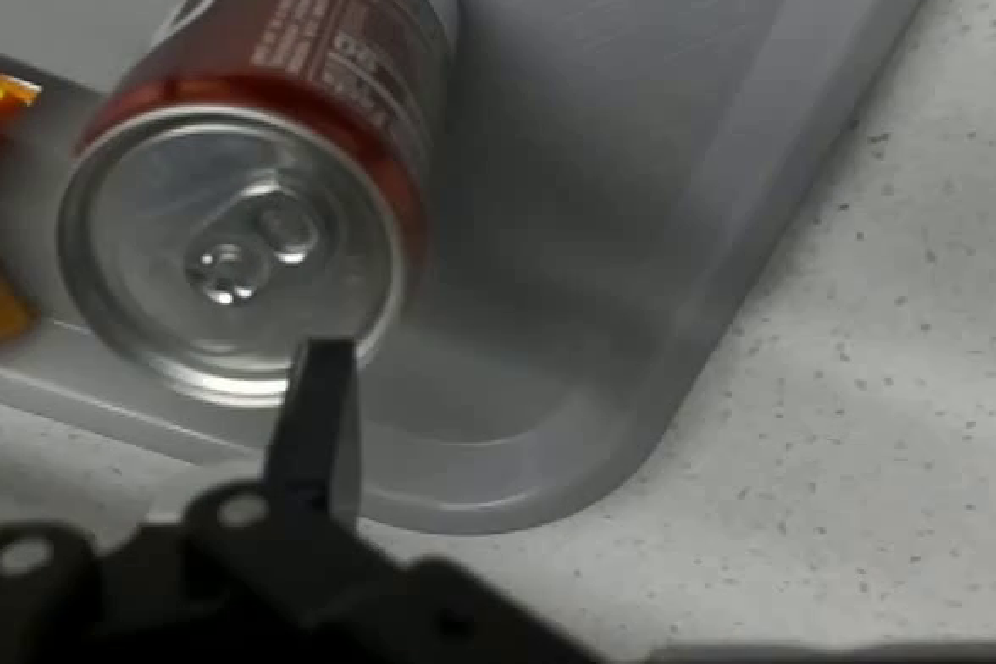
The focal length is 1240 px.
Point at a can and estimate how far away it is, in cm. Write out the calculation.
Pixel: (312, 51)
Opposite edges: (140, 56), (424, 241)
Size in pixels = √((424 - 140)² + (241 - 56)²) = 339 px
Actual size ≈ 5.2 cm
Distance from the camera = focal length × actual size / size in pixels = 1240 × 5.2 / 339 = 19.0 cm
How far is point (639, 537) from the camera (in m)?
0.36
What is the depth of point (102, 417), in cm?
32.7
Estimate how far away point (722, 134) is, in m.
0.28
